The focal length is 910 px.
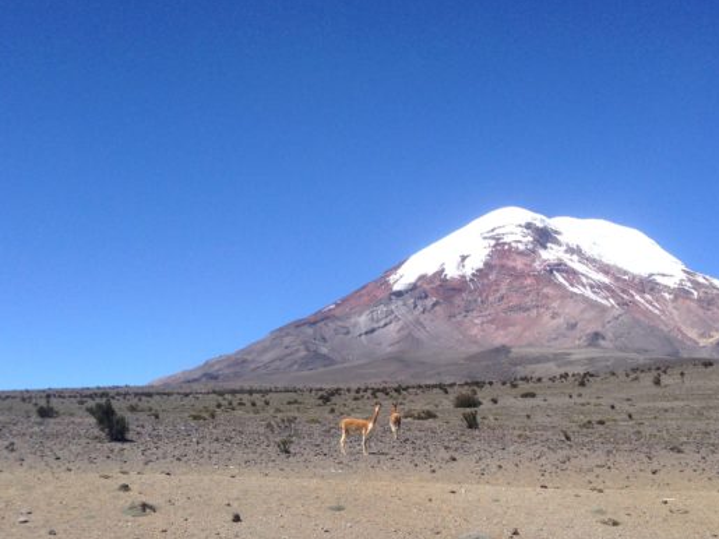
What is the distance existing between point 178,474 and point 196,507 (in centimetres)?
497

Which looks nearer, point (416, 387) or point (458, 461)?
point (458, 461)

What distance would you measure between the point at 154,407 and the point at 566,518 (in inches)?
1683

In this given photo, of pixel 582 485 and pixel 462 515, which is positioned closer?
pixel 462 515

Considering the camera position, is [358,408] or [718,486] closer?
[718,486]

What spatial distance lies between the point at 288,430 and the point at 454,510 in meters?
17.9

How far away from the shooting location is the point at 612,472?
756 inches

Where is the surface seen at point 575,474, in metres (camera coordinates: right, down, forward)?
(4.58, 4.33, 18.96)

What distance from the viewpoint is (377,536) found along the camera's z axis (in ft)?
37.5

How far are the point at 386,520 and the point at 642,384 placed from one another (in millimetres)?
40962

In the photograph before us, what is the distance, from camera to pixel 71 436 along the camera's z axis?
27390 millimetres

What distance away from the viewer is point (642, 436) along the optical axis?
26305 mm

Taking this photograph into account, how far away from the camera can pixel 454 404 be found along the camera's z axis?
4464cm

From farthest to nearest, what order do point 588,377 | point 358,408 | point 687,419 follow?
point 588,377
point 358,408
point 687,419

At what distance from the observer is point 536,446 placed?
80.1 ft

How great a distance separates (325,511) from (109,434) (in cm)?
1554

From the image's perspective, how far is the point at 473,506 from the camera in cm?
1326

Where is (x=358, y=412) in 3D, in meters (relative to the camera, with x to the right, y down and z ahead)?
(-0.06, 6.86, 43.09)

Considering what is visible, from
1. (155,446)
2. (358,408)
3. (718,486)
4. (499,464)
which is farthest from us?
(358,408)

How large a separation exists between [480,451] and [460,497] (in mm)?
9323

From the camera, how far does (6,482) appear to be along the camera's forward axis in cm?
1421

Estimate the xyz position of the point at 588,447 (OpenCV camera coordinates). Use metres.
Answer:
(6.09, 4.74, 23.86)

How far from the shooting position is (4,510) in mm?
12310
